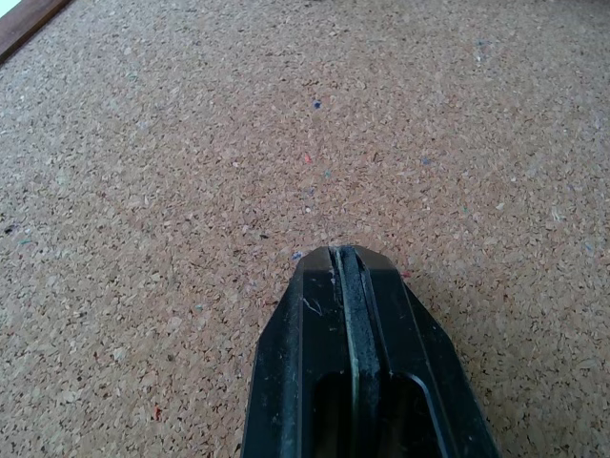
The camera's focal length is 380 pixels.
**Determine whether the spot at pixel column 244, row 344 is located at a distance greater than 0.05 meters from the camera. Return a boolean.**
true

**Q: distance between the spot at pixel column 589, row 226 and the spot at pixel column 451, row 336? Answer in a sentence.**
The straight-line distance between the spot at pixel column 589, row 226 and the spot at pixel column 451, row 336 is 0.059 meters.

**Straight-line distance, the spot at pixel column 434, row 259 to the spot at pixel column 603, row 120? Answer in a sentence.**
The distance from the spot at pixel column 434, row 259 to the spot at pixel column 603, row 120 is 0.090 meters.

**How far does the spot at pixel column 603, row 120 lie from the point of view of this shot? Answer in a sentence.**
The range from the camera to the spot at pixel column 603, row 120 is 0.135 meters.

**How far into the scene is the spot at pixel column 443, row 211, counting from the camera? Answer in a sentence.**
The distance between the camera and the spot at pixel column 443, row 211 comes out to 0.116 meters.

